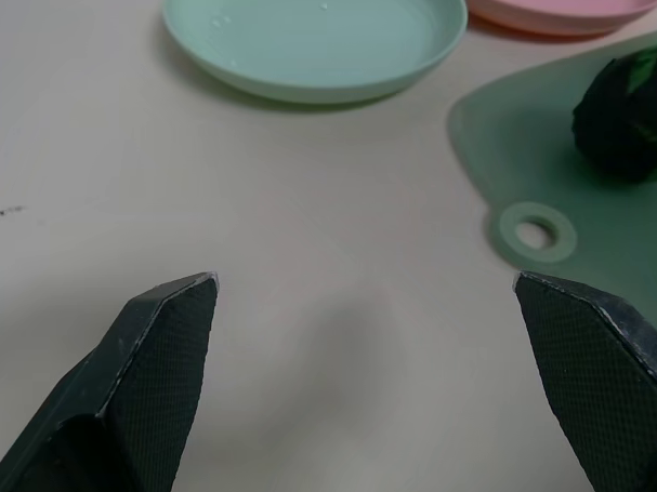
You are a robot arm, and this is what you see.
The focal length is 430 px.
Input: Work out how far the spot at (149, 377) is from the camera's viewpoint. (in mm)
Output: 66 mm.
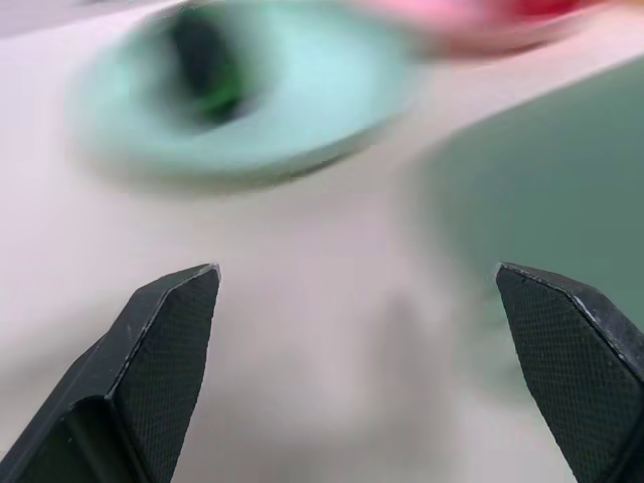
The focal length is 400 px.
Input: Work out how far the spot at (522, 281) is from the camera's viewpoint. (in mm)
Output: 89 mm.
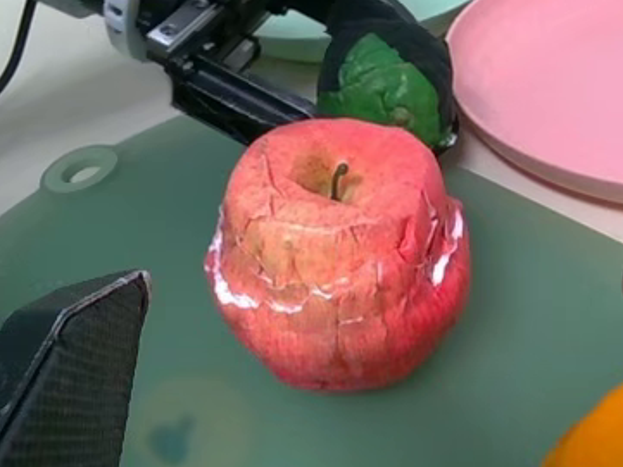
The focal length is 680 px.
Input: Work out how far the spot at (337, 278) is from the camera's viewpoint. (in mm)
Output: 173 mm.
